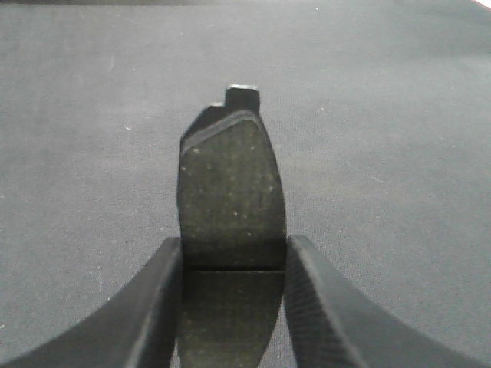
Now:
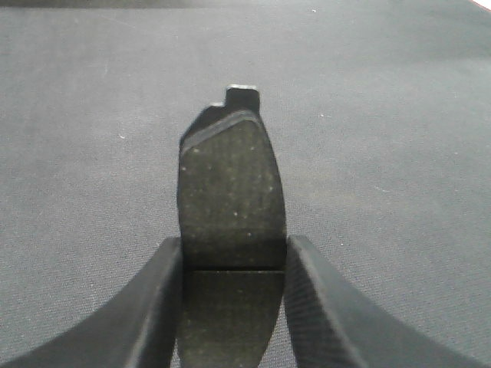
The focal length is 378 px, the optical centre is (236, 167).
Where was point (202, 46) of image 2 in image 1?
[205, 42]
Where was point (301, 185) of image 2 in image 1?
[301, 175]
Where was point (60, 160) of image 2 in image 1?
[67, 150]
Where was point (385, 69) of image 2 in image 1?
[385, 65]
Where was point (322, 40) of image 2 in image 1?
[324, 37]
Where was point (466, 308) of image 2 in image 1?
[459, 293]
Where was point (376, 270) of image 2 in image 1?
[372, 256]
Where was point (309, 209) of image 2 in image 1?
[308, 198]
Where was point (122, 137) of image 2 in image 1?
[128, 128]
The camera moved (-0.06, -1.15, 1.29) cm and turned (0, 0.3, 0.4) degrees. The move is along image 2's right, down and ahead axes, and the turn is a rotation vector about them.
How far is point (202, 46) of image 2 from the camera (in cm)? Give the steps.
Match in image 1: (205, 42)
Lens distortion: small
With the camera's turn undone = (205, 42) rotated by (0, -0.3, -0.4) degrees = (202, 42)
Disparity in y = 42 - 46 = -4 px, too small to triangulate
Depth ≈ 68.0 cm
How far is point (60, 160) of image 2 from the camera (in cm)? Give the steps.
Match in image 1: (67, 150)
Lens distortion: small
With the camera's turn undone = (67, 150) rotated by (0, -0.3, -0.4) degrees = (65, 151)
Disparity in y = 151 - 160 = -9 px, too small to triangulate
Depth ≈ 43.5 cm
